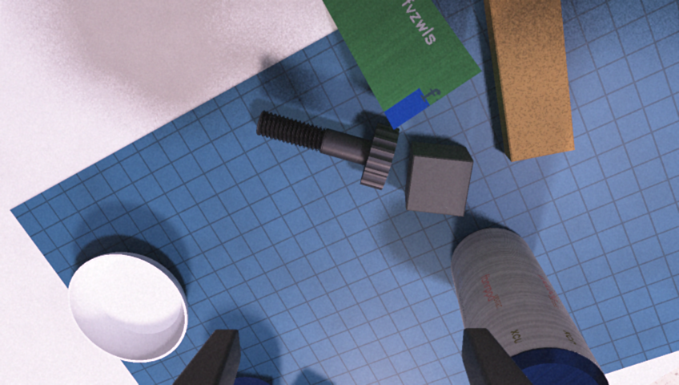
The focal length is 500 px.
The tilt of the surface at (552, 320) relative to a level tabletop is 90 degrees.
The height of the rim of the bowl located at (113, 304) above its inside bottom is 18 millimetres.
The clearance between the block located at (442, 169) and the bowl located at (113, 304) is 164 millimetres.
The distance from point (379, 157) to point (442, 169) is 36 millimetres.
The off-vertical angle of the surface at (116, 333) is 41 degrees.
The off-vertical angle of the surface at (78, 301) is 23 degrees.
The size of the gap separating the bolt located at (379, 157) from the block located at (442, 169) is 11 millimetres.
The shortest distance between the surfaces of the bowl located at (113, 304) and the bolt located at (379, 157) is 117 millimetres.
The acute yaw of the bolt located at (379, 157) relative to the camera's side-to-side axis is 15 degrees.
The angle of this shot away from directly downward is 20 degrees.
